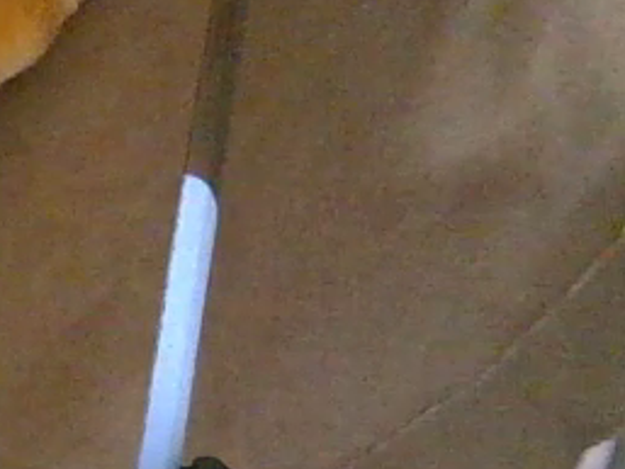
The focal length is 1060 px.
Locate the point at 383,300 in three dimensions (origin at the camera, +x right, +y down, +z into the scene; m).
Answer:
(0.013, 0.013, 0.215)

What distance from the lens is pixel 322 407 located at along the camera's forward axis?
0.220 m

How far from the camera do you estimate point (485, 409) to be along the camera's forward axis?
20.0 centimetres

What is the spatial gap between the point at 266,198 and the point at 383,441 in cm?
5.8

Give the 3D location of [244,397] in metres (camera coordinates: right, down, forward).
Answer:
(-0.015, 0.035, 0.230)

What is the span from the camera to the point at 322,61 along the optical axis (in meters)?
0.226

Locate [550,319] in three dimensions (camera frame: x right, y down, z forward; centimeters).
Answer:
(4.0, 1.5, 19.6)

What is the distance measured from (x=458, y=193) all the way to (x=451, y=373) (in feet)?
0.110

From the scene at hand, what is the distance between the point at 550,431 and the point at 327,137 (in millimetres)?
73

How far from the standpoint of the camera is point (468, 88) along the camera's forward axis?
0.685 feet

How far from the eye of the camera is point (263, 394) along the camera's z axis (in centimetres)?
22.8

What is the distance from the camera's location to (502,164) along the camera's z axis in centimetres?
20.4

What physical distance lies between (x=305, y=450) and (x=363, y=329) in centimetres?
2.9

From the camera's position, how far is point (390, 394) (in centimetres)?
21.2

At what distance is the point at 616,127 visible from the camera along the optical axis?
7.60 inches

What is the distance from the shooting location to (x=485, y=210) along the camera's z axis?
0.670ft
